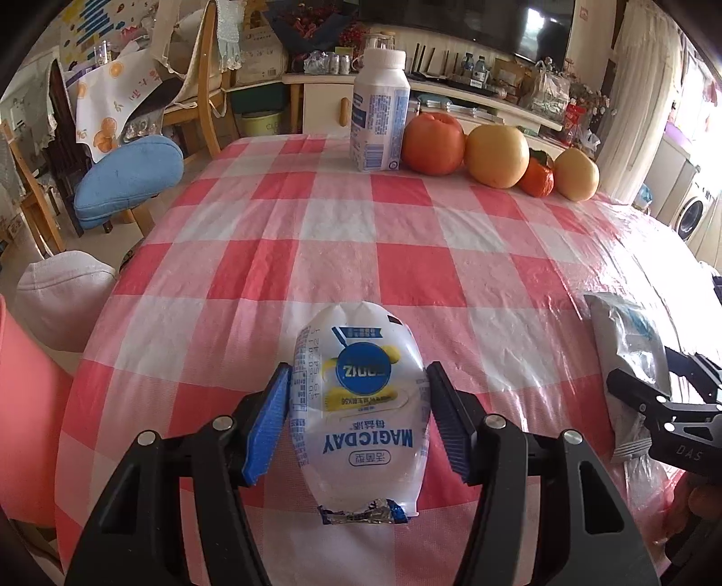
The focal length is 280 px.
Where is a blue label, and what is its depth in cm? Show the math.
Position in the image: (364, 365)
Endpoints: (337, 364), (390, 373)
Size in pixels = √((390 − 337)² + (373 − 364)²) = 54 px
Real size ≈ 2.1 cm
Distance from the camera = focal length × real size / size in pixels = 280 × 2.1 / 54 = 10.9 cm
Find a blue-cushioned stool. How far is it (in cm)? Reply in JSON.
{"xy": [144, 167], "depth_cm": 37.6}
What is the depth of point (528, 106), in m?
1.005
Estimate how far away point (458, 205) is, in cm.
24.3
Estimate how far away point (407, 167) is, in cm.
28.4
